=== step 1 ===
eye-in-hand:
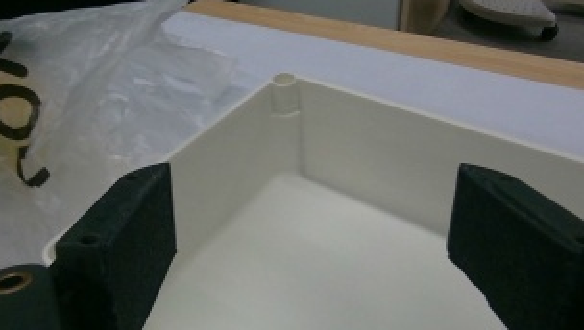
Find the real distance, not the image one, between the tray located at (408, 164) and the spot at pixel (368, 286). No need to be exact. 8 cm
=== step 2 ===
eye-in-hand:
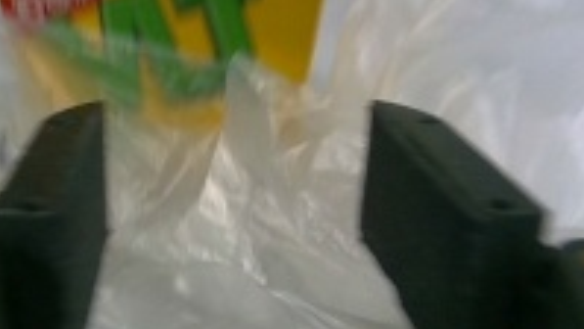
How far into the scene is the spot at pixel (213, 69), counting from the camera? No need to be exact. 13 cm
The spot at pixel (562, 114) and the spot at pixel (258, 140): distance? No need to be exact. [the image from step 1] 27 cm
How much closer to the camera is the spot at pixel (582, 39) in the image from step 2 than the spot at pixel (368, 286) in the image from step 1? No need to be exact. 3 cm
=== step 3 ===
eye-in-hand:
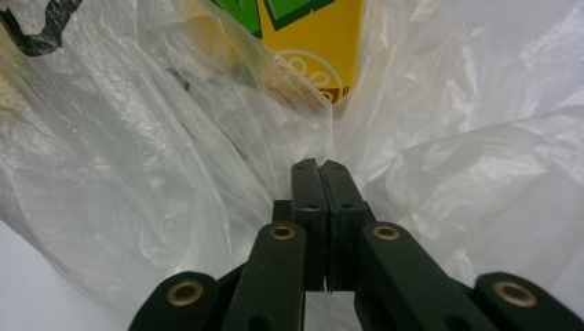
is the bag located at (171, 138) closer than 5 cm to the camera no
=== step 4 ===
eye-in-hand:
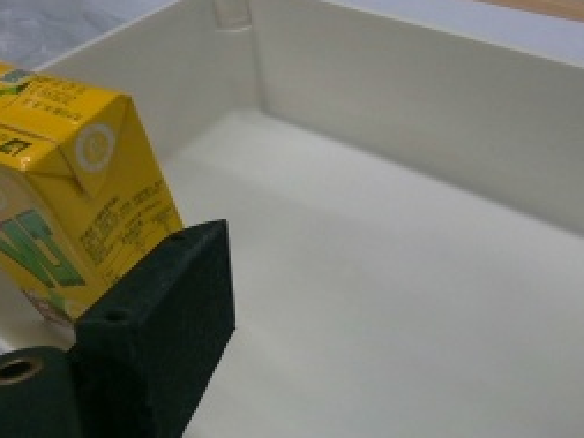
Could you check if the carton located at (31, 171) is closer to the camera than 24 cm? yes
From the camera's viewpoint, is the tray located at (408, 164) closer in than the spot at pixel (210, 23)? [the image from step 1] yes
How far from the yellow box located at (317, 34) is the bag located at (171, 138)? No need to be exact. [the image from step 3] 7 cm
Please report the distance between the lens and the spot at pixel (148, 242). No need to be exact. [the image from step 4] 19 cm
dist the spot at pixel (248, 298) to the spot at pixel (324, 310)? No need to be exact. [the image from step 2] 2 cm
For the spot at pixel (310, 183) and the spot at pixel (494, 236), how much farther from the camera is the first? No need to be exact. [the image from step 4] 4 cm
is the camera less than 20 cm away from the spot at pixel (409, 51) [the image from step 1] no
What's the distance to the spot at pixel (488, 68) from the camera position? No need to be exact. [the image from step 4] 22 cm
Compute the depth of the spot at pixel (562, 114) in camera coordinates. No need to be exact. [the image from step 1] 36 cm
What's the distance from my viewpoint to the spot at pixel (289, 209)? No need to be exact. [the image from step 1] 30 cm
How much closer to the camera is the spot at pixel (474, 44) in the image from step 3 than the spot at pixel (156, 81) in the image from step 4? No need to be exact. 15 cm
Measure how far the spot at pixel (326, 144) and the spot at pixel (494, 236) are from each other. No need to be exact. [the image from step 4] 12 cm
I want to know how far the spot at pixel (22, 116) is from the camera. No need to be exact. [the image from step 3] 12 cm
